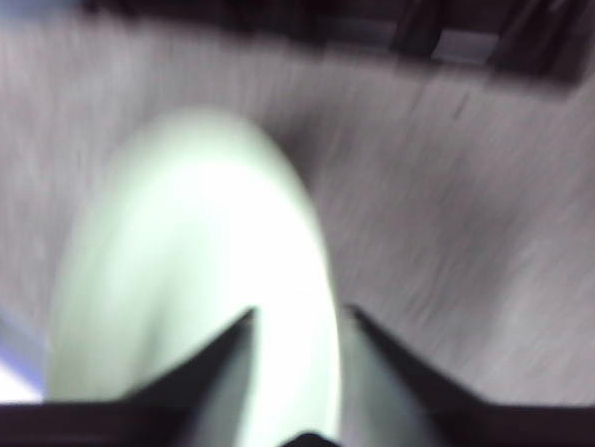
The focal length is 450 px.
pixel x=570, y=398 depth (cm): 23
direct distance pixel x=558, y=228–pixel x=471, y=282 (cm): 5
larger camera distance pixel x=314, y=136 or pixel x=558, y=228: pixel x=314, y=136
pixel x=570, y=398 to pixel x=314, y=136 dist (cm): 21
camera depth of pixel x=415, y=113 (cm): 27
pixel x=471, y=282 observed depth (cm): 25
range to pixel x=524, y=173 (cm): 24
